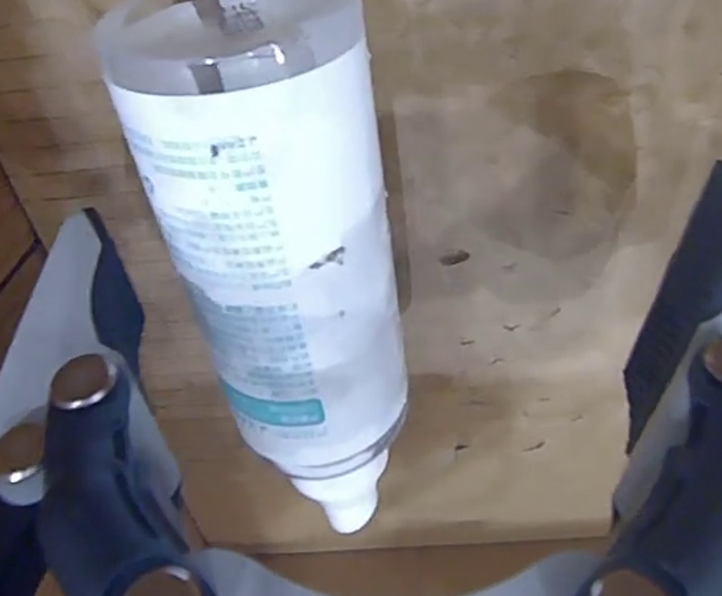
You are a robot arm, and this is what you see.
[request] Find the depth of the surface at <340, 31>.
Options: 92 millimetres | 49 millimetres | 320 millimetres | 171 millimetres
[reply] 92 millimetres
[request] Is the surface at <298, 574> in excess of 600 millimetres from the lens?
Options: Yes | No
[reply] No
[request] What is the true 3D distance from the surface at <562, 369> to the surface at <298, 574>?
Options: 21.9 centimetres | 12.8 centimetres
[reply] 12.8 centimetres
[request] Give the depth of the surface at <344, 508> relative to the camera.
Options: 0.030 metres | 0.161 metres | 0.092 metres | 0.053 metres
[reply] 0.161 metres
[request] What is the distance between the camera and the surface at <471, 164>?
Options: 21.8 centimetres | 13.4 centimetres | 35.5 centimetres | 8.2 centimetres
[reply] 13.4 centimetres
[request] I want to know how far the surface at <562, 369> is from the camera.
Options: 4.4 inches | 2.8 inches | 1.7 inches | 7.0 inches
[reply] 7.0 inches
